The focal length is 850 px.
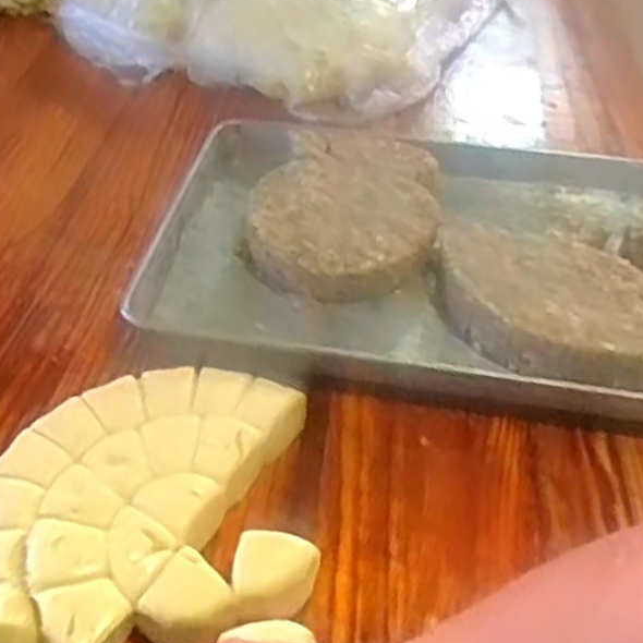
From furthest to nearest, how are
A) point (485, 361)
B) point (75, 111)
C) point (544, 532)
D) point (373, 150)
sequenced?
1. point (75, 111)
2. point (373, 150)
3. point (485, 361)
4. point (544, 532)

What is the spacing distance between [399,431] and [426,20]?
81.4 cm

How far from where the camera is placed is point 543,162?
39.93 inches

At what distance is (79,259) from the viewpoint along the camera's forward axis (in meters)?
0.931

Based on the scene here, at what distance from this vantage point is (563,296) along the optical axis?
81.0 cm

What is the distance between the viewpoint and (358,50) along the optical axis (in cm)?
121.4

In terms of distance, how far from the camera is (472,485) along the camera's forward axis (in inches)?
28.08

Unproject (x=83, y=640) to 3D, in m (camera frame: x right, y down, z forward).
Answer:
(-0.156, 0.209, 0.564)

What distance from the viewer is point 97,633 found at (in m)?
0.568

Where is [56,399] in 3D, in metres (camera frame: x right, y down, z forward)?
(-0.239, 0.070, 0.766)

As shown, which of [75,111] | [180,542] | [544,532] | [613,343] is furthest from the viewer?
[75,111]

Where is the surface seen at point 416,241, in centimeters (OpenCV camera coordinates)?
(9.9, -8.3, 88.4)

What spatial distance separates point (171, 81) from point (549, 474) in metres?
0.808

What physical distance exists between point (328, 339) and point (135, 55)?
63.1cm

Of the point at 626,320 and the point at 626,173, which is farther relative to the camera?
the point at 626,173

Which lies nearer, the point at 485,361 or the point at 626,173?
the point at 485,361

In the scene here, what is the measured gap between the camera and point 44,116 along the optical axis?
115.4 centimetres

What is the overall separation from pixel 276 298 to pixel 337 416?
0.170 meters

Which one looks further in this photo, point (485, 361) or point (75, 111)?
point (75, 111)

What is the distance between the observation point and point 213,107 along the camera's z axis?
117.8cm

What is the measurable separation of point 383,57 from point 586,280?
55.5 cm

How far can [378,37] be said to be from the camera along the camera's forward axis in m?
1.250

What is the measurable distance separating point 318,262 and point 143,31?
63.7 centimetres
